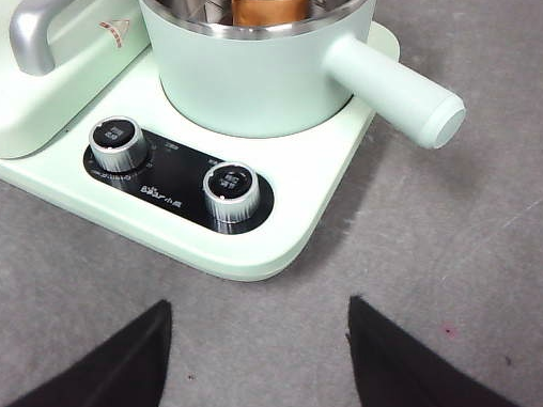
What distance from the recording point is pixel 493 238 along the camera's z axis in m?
0.346

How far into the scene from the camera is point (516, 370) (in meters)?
0.293

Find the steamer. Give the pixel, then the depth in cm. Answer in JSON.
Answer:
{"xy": [249, 73], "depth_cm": 28.1}

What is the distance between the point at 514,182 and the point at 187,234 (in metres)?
0.254

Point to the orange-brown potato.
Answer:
(269, 12)

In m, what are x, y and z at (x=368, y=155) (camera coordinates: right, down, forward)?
(0.078, -0.039, 0.392)

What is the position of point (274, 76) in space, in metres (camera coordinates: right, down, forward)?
(0.002, -0.075, 0.284)

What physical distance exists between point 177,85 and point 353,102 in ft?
0.409

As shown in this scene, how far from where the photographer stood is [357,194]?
369 mm

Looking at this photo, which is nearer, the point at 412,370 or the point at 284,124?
the point at 412,370

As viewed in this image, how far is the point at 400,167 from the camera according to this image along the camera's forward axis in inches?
15.12

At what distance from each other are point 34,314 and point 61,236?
0.195 ft

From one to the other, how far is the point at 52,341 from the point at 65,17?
22.1cm

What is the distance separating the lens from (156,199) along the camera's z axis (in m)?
0.299

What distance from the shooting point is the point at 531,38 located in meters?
0.476

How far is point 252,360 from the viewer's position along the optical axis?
11.65 inches

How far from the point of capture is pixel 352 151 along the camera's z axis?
1.084 feet

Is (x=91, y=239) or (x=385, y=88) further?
(x=91, y=239)

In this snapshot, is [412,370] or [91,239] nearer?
[412,370]
